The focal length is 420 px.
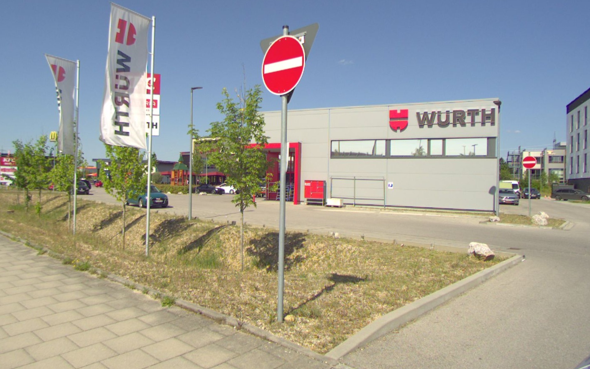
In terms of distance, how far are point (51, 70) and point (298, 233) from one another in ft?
38.6

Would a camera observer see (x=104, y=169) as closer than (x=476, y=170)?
Yes

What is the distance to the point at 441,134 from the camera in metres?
27.0

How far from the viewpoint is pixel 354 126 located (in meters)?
28.9

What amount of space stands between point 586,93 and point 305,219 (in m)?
61.3

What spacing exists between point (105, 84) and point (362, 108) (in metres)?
20.0

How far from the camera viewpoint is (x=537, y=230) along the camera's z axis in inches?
669

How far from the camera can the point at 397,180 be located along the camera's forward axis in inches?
1100

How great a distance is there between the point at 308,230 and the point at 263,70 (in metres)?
10.8

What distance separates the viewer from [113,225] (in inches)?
844

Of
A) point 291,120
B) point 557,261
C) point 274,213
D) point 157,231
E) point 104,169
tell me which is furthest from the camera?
point 291,120

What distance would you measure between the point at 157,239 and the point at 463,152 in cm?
1903

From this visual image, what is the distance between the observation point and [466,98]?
26.4 m

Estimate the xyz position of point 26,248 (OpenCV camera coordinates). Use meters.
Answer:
(-5.19, 1.20, 7.54)

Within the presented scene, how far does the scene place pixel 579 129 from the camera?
67133mm

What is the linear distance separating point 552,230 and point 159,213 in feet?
58.0

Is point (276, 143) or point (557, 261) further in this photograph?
point (276, 143)

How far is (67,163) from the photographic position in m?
20.2

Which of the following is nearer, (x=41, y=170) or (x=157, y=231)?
(x=157, y=231)

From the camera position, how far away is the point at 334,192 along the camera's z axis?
29.4 metres

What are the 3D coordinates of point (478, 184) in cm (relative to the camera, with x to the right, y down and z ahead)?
(1088, 0, 2628)

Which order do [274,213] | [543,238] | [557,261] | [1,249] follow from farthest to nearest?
[274,213]
[543,238]
[557,261]
[1,249]

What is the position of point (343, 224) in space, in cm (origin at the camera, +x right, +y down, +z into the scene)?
(202, 162, 1815)
